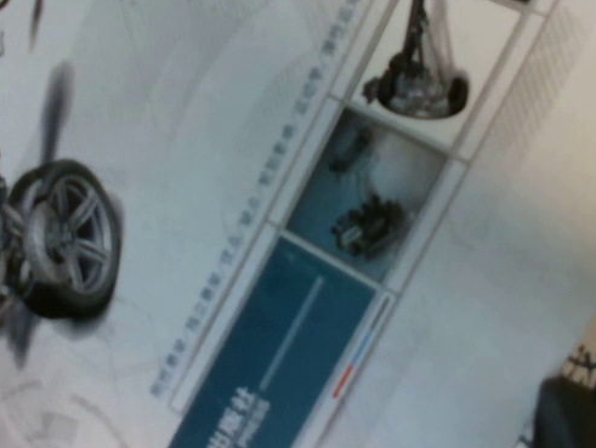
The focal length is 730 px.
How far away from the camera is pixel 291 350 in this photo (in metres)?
0.131

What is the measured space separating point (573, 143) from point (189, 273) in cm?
7.0

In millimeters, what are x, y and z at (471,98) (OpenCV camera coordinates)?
(28, -20, 119)

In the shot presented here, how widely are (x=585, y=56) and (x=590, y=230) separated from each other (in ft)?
0.085

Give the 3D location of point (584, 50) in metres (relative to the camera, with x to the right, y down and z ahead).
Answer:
(0.043, -0.026, 0.111)

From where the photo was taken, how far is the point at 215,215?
134mm

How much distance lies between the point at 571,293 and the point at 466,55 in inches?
1.61

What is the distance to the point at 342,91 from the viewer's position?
0.409ft

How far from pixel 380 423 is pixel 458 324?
0.075ft

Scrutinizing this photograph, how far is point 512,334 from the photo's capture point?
0.384 ft

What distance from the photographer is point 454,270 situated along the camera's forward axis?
0.392 ft

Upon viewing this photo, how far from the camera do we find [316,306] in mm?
129

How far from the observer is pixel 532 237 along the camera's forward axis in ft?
0.379

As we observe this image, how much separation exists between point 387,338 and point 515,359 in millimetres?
21

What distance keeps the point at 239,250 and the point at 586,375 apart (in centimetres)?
6.1

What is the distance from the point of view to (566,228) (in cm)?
11.4

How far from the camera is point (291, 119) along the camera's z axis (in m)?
0.128

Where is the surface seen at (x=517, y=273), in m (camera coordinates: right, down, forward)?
(0.035, 0.008, 0.117)
